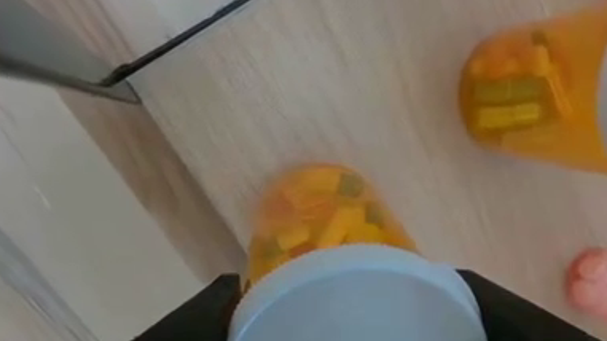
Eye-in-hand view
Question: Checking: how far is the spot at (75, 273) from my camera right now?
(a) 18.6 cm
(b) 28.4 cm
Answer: a

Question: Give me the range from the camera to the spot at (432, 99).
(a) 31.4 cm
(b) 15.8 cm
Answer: b

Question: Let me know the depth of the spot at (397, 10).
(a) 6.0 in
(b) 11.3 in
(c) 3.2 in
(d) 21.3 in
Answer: a

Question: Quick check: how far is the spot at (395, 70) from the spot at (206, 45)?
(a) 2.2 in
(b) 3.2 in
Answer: a

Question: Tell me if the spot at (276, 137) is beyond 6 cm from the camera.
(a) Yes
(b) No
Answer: a

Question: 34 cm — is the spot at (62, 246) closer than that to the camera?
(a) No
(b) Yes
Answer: b

